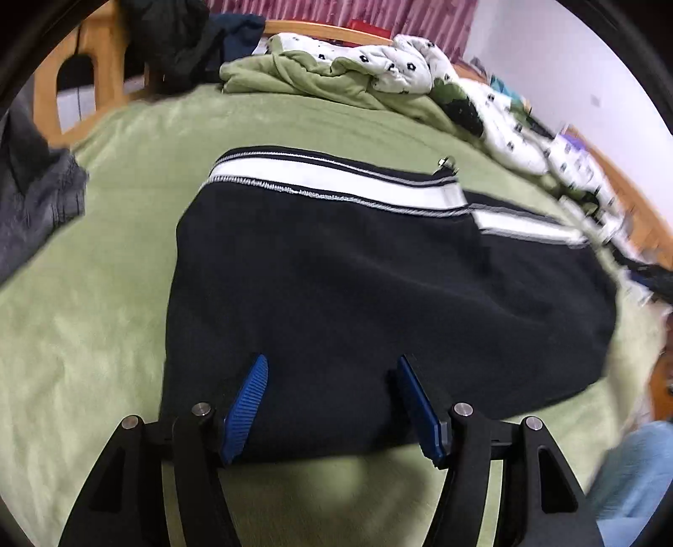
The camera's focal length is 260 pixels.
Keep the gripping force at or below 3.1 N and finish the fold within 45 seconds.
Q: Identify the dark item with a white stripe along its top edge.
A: It is a folded black garment with a white band.
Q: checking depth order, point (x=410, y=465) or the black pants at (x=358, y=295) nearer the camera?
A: point (x=410, y=465)
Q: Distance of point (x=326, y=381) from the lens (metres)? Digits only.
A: 0.121
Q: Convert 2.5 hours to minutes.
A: 150 minutes
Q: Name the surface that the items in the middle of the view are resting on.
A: A bed with a green cover
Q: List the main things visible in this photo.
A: Folded black garment, bed, patterned blanket, curtain, other clothes, gripper fingers
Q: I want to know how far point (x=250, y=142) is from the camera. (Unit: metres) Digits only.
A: 0.299
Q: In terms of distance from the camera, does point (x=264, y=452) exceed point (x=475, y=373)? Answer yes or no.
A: No.
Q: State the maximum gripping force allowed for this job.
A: 3.1 N
